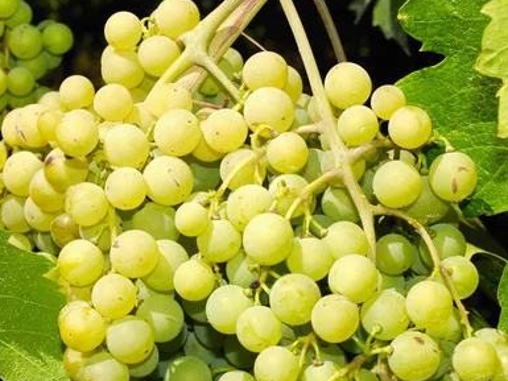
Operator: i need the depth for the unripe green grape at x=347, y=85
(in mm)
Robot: 523
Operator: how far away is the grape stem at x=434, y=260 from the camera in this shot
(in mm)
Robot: 505
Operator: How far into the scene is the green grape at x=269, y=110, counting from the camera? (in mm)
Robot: 521
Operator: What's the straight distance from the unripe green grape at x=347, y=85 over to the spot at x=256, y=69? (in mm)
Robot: 32
